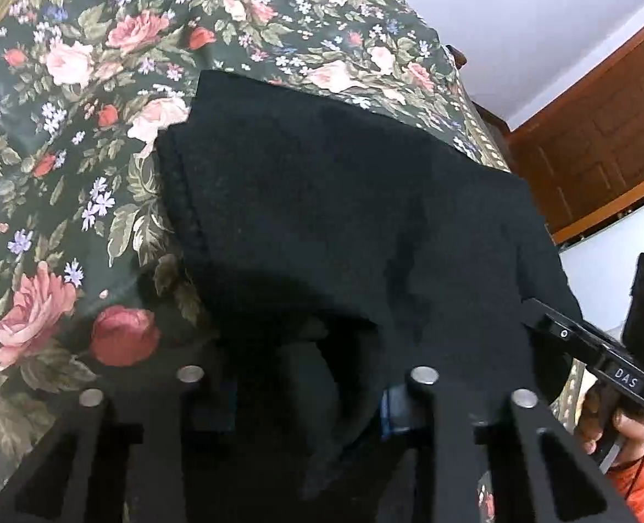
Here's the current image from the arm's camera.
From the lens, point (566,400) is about 30.1 cm away.
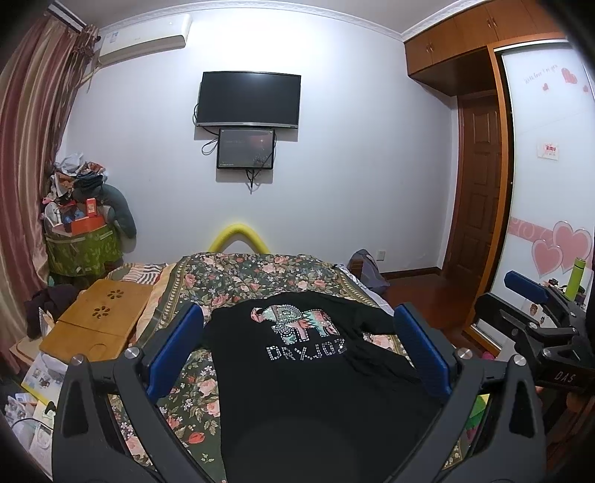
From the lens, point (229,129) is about 139.9 cm away.
